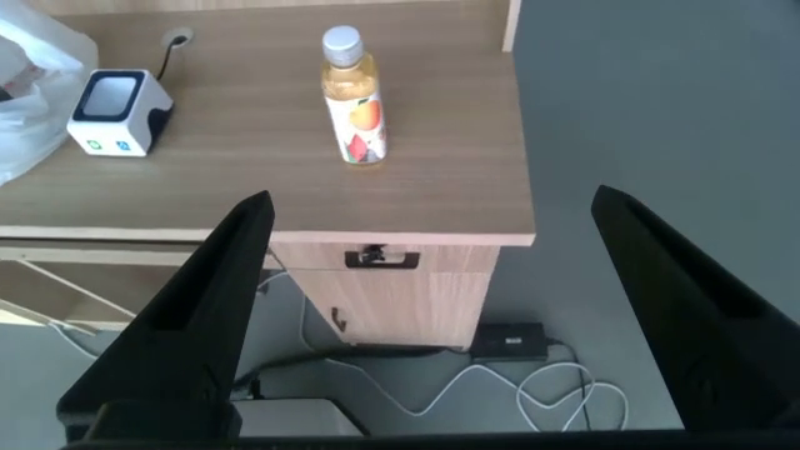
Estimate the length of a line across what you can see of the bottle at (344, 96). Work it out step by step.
Real span ≈ 6.0 cm
Edges: (325, 99), (378, 91)
Apparent span = √((378 − 325)² + (99 − 91)²) = 54 px
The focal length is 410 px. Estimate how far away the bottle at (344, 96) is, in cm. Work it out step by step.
Depth = focal length × real span / apparent span = 410 × 6.0 / 54 = 45.6 cm
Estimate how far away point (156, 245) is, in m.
0.615
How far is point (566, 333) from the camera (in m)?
1.163
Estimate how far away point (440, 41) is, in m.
0.689
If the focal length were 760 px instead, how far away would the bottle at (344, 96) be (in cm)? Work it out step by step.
Depth = focal length × real span / apparent span = 760 × 6.0 / 54 = 84.4 cm
